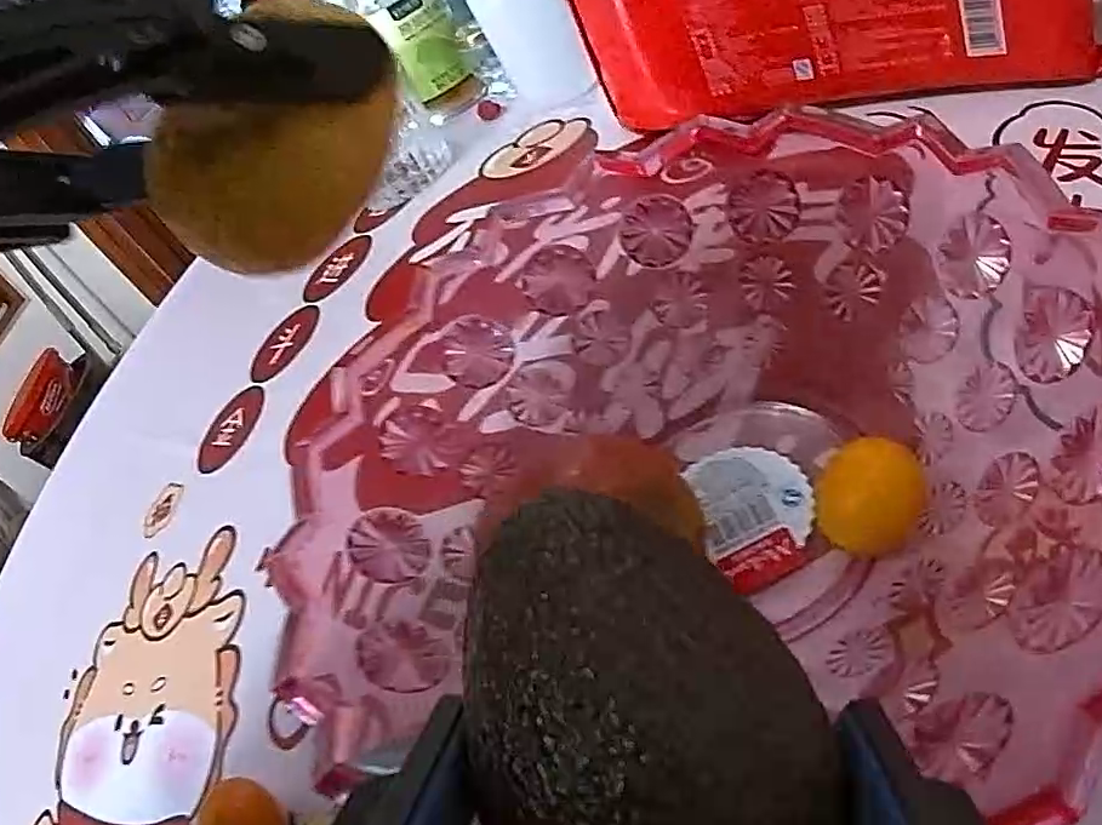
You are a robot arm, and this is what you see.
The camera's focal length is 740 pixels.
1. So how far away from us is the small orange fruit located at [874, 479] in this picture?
0.20 metres
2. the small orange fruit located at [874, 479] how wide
0.03 metres
